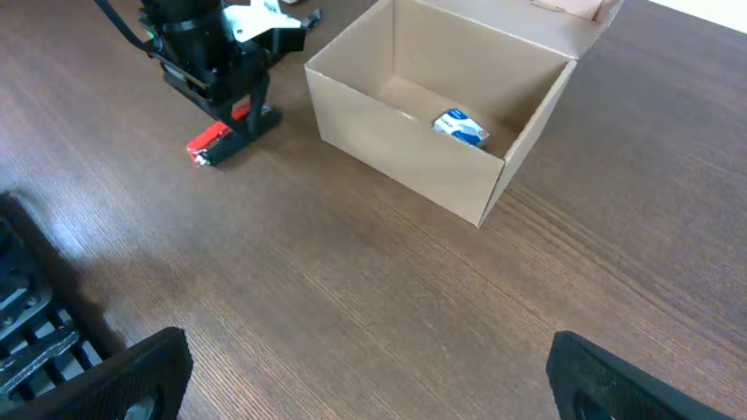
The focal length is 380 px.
sideways offset the box at 388,82 vs gripper
Give it in centimeters. Number only. Count right as positive. Answer: 1.9
Is the gripper going to be short of the box at 388,82 even after moving 30 cm in the direction it points? Return a boolean. Answer: True
In the wrist cam view, is the box at 388,82 up or down from where the gripper points, and by how much? Give it in centimeters. Number only. Count down as positive. Answer: -2.1
